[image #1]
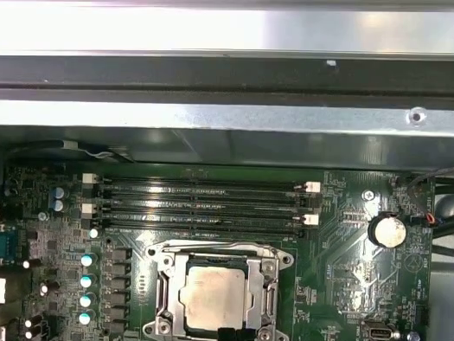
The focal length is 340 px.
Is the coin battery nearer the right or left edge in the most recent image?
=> Right
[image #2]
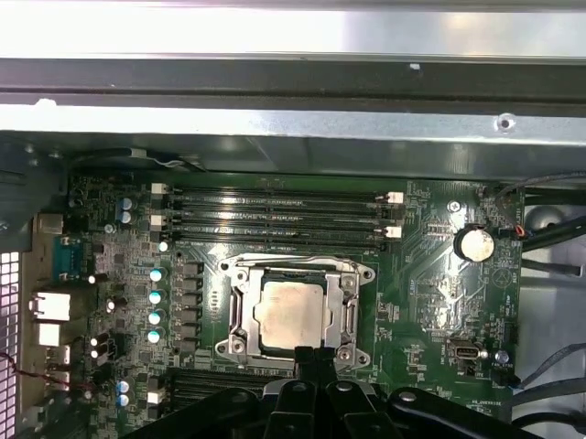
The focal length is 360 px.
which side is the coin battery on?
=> Right
